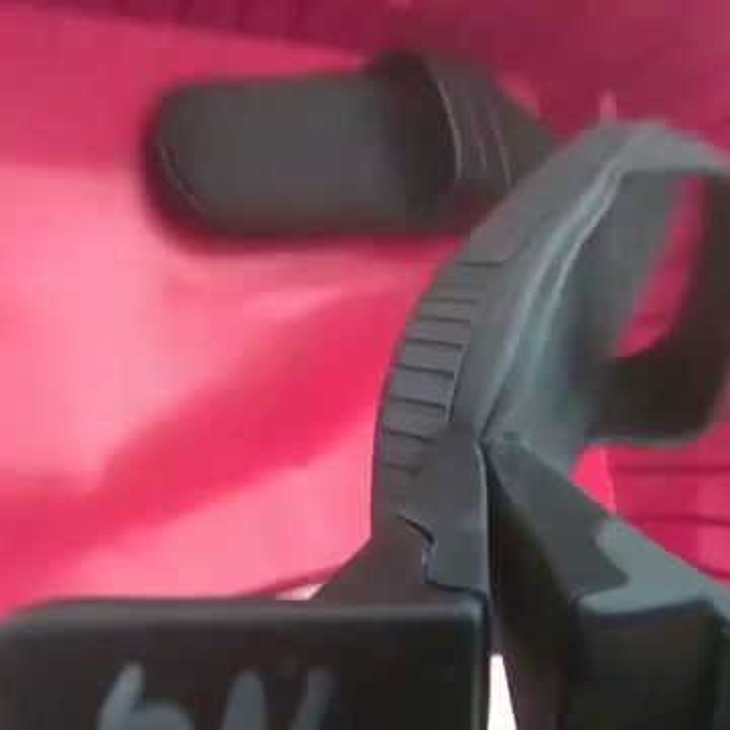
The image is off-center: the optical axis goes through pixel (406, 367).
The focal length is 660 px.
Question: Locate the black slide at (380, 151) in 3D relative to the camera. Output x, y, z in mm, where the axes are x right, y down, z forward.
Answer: [-15, -126, 391]

